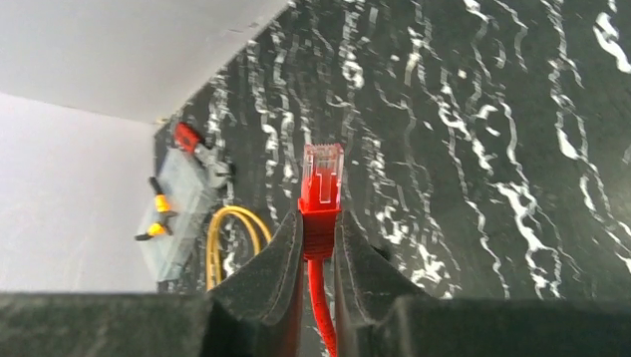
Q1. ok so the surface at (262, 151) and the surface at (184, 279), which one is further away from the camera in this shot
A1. The farther one is the surface at (184, 279).

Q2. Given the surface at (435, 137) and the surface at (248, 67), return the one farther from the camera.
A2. The surface at (248, 67) lies farther out.

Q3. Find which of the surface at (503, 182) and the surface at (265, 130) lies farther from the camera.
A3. The more distant is the surface at (265, 130).

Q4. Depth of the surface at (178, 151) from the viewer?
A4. Somewhere near 76.7cm.

